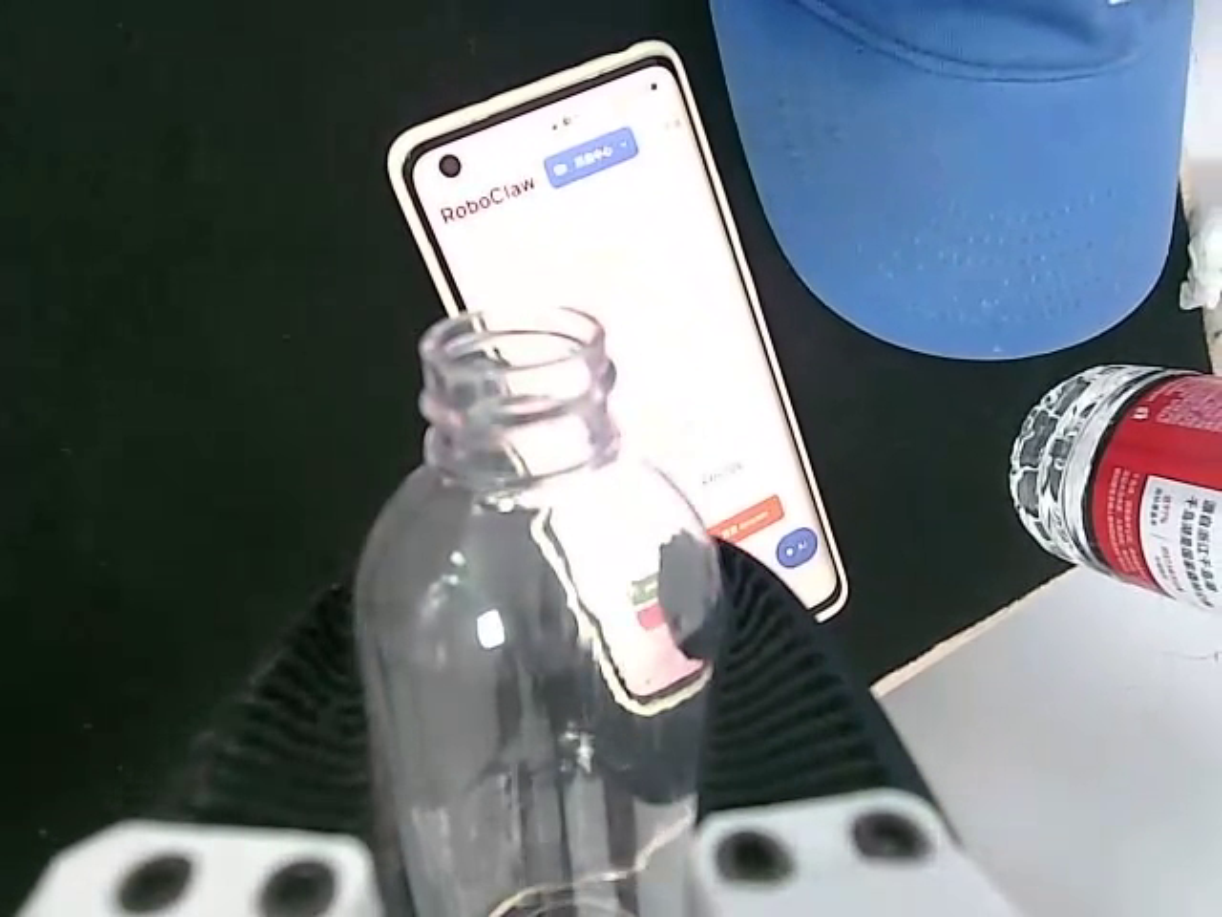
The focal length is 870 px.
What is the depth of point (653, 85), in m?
0.21
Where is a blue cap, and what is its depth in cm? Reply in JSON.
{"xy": [955, 153], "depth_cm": 21.9}
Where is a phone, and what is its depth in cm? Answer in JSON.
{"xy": [611, 251], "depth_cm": 21.3}
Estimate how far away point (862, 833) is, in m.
0.08
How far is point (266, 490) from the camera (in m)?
0.21
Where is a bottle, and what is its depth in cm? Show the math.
Pixel: (518, 553)
Opposite edges: (356, 613), (726, 613)
Size in pixels = 726 − 356 = 370 px
Real size ≈ 4.8 cm
Depth = focal length × real size ÷ size in pixels = 870 × 4.8 ÷ 370 = 11.3 cm
